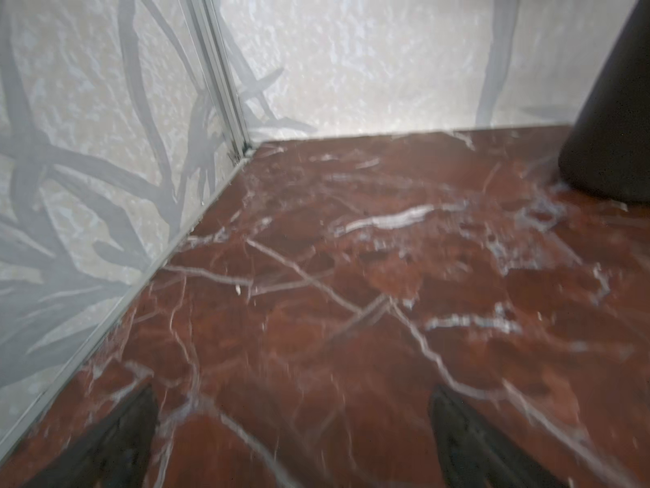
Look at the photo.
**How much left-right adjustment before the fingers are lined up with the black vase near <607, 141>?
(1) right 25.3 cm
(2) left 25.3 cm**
1

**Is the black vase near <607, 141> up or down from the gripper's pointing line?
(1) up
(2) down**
1

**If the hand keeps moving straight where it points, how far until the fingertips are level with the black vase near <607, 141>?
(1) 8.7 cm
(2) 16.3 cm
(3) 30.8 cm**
2

